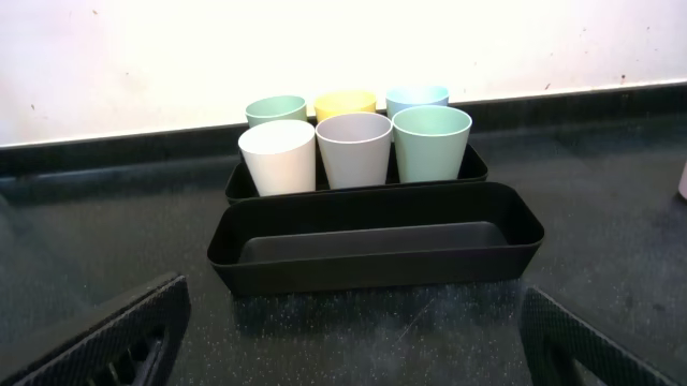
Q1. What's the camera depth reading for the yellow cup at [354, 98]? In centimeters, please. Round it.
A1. It's about 44 cm away.

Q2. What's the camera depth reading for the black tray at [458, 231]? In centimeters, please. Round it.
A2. It's about 34 cm away.

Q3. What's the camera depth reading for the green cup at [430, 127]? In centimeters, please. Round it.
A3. It's about 39 cm away.

